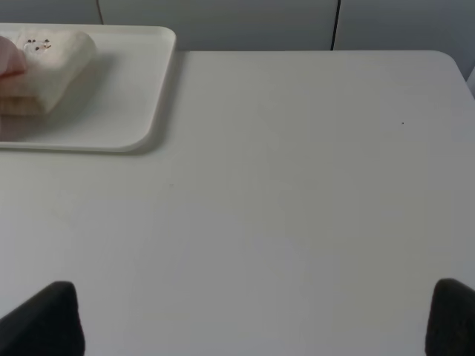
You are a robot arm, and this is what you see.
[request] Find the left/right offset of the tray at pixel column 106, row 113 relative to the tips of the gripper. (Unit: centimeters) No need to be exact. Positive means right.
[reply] -16
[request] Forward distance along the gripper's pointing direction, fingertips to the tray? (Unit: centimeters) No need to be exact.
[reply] 42
